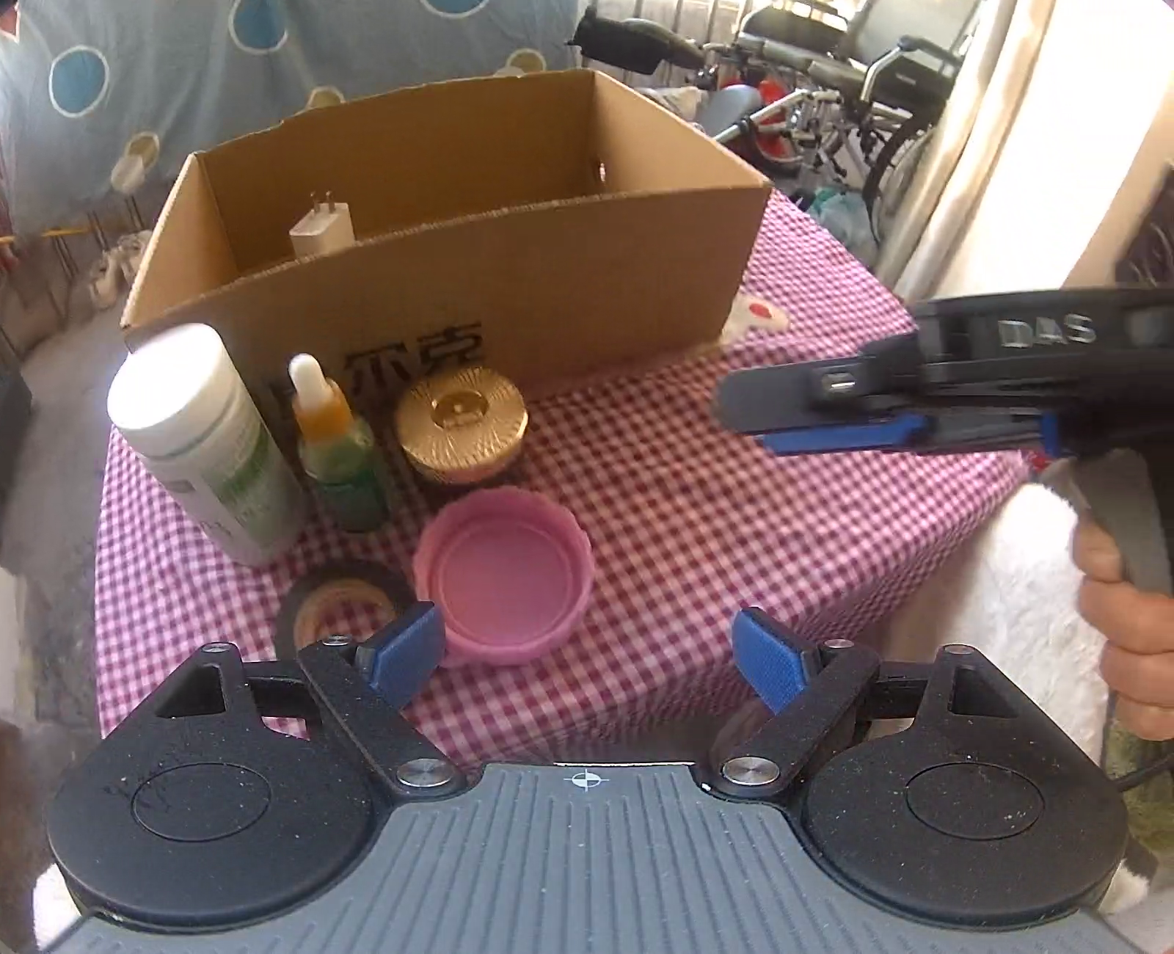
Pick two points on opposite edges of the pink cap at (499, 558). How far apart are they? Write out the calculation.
Real size ≈ 6.9 cm
Edges: (475, 492), (537, 658)
Size in pixels = √((537 - 475)² + (658 - 492)²) = 177 px
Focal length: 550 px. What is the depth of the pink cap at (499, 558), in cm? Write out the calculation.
Depth = focal length × real size / size in pixels = 550 × 6.9 / 177 = 21.4 cm
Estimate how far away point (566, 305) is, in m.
0.245
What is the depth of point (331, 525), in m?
0.229
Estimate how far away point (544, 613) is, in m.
0.213
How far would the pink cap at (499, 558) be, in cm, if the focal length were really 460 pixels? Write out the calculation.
Depth = focal length × real size / size in pixels = 460 × 6.9 / 177 = 17.9 cm
